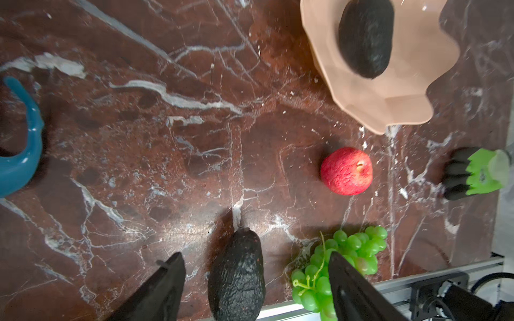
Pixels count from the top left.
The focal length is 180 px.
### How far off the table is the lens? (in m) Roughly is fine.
The camera is 0.20 metres above the table.

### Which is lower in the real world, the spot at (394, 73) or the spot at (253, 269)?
The one that's lower is the spot at (394, 73).

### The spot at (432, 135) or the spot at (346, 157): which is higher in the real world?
Of the spot at (432, 135) and the spot at (346, 157), the spot at (346, 157) is higher.

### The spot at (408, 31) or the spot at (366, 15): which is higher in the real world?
The one that's higher is the spot at (366, 15).

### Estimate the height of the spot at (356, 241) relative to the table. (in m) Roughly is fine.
The spot at (356, 241) is 0.03 metres above the table.

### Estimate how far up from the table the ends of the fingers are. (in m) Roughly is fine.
The fingertips are 0.12 metres off the table.

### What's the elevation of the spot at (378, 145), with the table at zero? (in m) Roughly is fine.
The spot at (378, 145) is 0.00 metres above the table.

